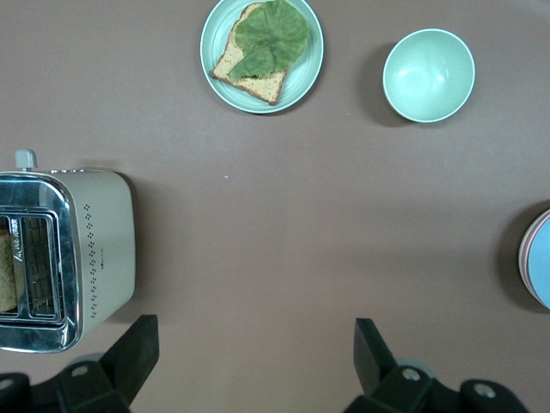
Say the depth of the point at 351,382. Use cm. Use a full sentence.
The estimated depth of the point at 351,382 from the camera is 61.9 cm.

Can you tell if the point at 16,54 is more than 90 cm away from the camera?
Nope

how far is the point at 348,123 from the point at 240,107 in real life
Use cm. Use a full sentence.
The segment joining the point at 240,107 and the point at 348,123 has a length of 18.3 cm.

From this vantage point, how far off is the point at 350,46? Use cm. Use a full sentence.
The distance between the camera and the point at 350,46 comes out to 54.6 cm.

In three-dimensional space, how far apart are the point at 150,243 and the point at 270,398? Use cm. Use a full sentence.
The segment joining the point at 150,243 and the point at 270,398 has a length of 37.2 cm.

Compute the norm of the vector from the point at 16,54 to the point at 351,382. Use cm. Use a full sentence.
Measured in 3D, the distance from the point at 16,54 to the point at 351,382 is 83.9 cm.

